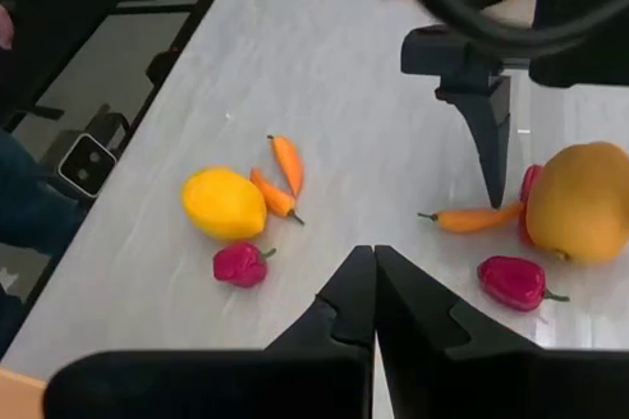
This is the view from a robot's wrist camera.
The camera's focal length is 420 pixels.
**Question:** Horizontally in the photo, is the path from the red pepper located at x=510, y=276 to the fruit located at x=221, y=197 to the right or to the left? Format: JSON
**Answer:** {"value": "left"}

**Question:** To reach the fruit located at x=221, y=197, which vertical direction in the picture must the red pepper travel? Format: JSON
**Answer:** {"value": "up"}

